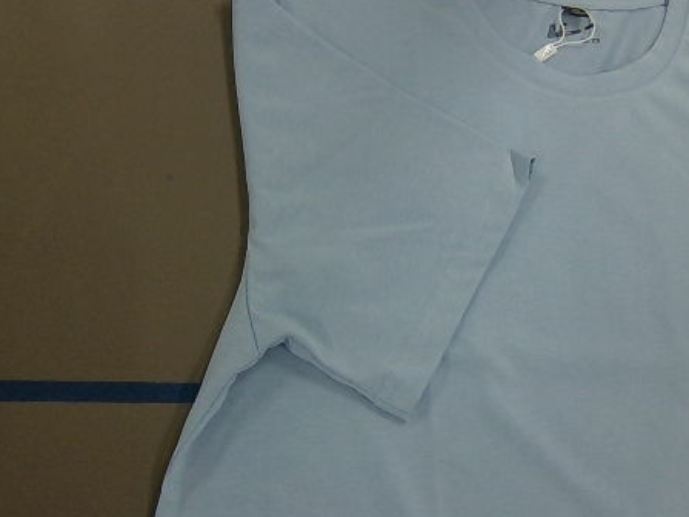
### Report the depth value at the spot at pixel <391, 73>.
45.4 centimeters

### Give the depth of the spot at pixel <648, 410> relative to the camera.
40.5 centimeters

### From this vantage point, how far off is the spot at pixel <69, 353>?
35.9 centimeters

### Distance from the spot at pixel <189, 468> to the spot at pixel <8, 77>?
23.9 centimeters

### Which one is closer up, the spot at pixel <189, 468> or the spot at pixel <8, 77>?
the spot at pixel <189, 468>

